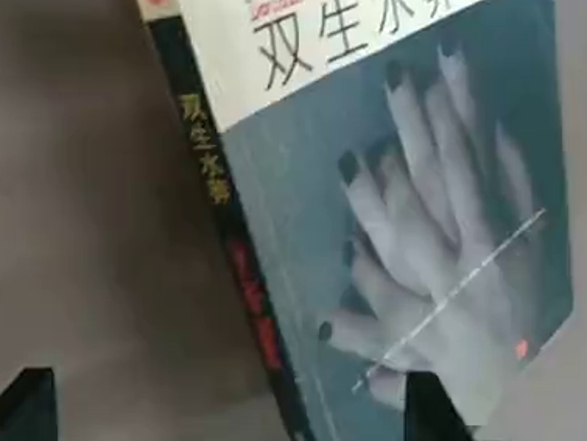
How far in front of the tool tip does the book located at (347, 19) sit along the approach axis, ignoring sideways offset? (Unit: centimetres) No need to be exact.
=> about 2 centimetres
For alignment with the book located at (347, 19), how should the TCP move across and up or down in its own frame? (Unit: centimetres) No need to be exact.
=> 3 centimetres right, 9 centimetres up
